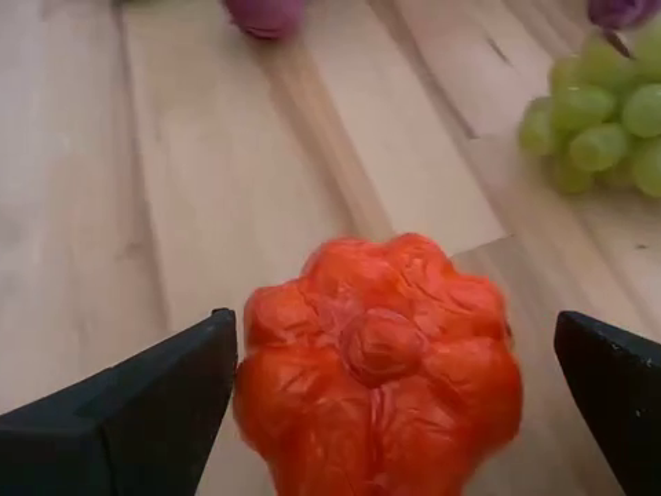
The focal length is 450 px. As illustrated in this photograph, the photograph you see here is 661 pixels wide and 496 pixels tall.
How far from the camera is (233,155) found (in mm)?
209

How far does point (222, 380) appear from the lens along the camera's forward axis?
97mm

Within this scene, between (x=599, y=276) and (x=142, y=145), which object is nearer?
(x=599, y=276)

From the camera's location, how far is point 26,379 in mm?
165

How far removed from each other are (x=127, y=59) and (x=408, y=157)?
0.165 meters

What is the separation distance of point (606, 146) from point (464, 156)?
0.191ft

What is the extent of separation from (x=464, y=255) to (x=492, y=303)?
67 mm

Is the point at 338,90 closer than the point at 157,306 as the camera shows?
No

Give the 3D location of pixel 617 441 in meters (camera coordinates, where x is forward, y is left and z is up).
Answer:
(0.082, -0.056, -0.038)

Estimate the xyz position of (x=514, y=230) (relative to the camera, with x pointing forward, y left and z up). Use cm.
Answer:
(17.7, -7.5, 0.7)

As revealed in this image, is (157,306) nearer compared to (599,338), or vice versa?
(599,338)

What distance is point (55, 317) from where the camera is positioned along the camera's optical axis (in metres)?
0.176

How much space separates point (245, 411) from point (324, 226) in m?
0.098

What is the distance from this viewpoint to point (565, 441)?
0.137m

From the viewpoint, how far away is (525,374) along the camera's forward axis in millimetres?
149

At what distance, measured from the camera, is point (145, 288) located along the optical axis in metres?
0.179

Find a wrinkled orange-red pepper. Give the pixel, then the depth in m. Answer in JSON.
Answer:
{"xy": [379, 361], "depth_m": 0.100}

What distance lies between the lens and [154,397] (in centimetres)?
7.2
